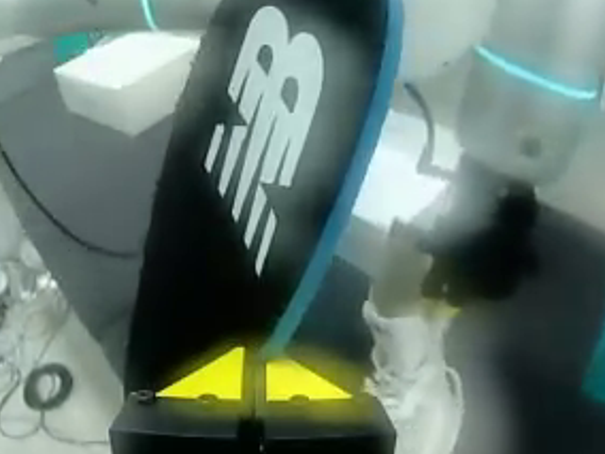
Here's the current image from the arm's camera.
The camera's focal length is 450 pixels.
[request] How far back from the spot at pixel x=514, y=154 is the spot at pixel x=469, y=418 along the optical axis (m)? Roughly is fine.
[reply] approx. 0.21 m
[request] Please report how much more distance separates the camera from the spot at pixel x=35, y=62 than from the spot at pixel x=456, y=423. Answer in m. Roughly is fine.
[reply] approx. 1.27 m
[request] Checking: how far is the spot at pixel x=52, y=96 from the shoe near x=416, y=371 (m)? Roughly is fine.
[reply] approx. 1.46 m
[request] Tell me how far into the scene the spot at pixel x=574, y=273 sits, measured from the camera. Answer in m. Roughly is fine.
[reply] approx. 0.63 m
